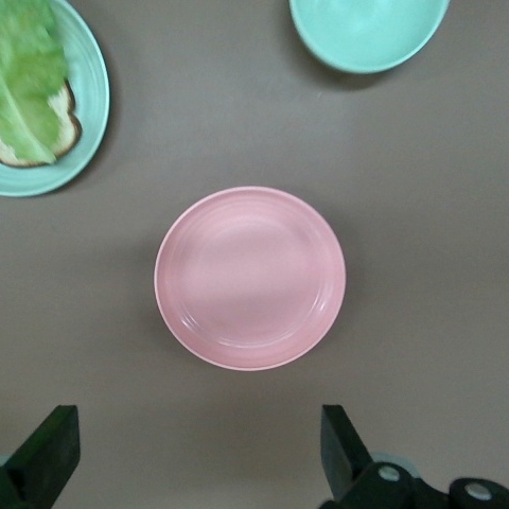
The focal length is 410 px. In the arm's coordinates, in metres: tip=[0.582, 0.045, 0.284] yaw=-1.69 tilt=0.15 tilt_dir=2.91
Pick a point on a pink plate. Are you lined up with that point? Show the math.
Pink plate: pixel (249, 278)
Spot straight below the gripper: (222, 253)
Error right in the picture ≈ 0.030 m
Error up in the picture ≈ -0.028 m
Picture right, in the arm's axes = (cos(yaw), sin(yaw)) = (cos(-1.69), sin(-1.69)) = (-0.119, -0.993)
Picture up, in the arm's axes = (-sin(yaw), cos(yaw)) = (0.993, -0.119)
Move = error right × picture right + error up × picture up = 0.030 × (-0.119, -0.993) + (-0.028) × (0.993, -0.119) = (-0.031, -0.026) m
Goal = tip + move = (0.582, 0.045) + (-0.031, -0.026) = (0.551, 0.019) m
Length of the move = √((-0.031)² + (-0.026)²) = 0.040 m
Lined up (within 0.02 m)? 0.040 ≥ 0.02, so no
